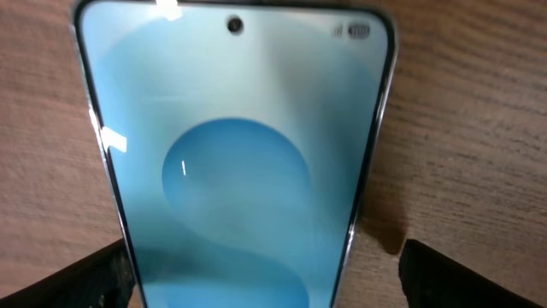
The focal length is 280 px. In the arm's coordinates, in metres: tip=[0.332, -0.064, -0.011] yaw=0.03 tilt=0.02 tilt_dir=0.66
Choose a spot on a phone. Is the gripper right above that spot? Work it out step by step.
Phone: pixel (238, 88)
Spot straight below the gripper: (271, 253)
Offset right in the picture ≈ -0.008 m
Offset up in the picture ≈ 0.056 m
Picture right, in the arm's axes = (cos(yaw), sin(yaw)) = (cos(0.03), sin(0.03)) = (1.000, 0.030)
Picture up, in the arm's axes = (-sin(yaw), cos(yaw)) = (-0.030, 1.000)
Move = offset right * picture right + offset up * picture up = -0.008 * (1.000, 0.030) + 0.056 * (-0.030, 1.000) = (-0.010, 0.056) m
New position = tip + move = (0.332, -0.064) + (-0.010, 0.056) = (0.322, -0.008) m
Distance to move = sqrt((-0.010)^2 + 0.056^2) = 0.057 m
Lined up (within 0.02 m)? 0.057 >= 0.02, so no
